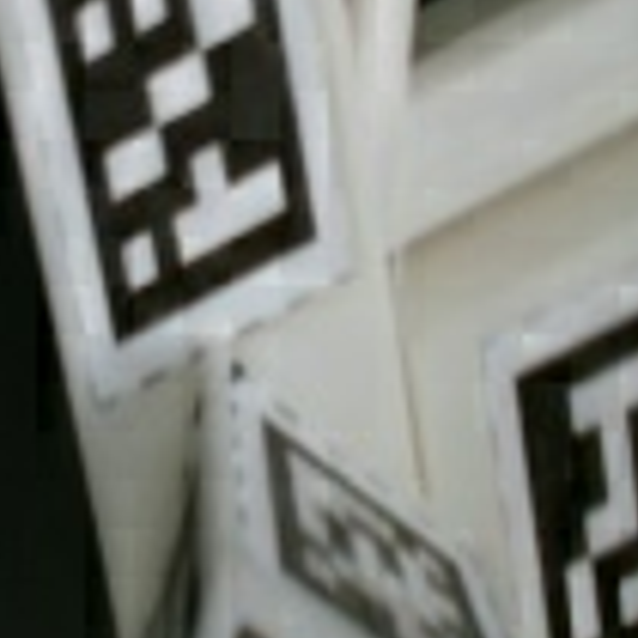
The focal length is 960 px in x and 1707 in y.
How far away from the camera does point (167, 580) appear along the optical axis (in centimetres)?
8.5

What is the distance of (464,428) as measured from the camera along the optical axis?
92 millimetres

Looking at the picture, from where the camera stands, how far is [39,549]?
19.5cm

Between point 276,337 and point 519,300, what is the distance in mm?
23

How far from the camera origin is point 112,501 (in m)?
0.088

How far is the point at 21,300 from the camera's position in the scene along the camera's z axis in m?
0.187

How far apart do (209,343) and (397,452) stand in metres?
0.019

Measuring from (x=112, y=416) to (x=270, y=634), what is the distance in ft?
0.107

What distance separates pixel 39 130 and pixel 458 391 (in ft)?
0.134

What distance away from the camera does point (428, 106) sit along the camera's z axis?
9.5 cm

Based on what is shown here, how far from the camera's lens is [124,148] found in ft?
0.275

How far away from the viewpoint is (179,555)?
82 mm

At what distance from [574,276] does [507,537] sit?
0.050 feet

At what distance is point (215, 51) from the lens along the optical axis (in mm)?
84

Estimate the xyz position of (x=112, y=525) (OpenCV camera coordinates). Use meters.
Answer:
(-0.019, 0.011, 0.089)

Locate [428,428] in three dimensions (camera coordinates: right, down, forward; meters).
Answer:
(0.010, 0.006, 0.092)

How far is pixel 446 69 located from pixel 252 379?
1.06 inches

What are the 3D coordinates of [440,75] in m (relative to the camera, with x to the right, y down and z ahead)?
(0.012, -0.014, 0.096)
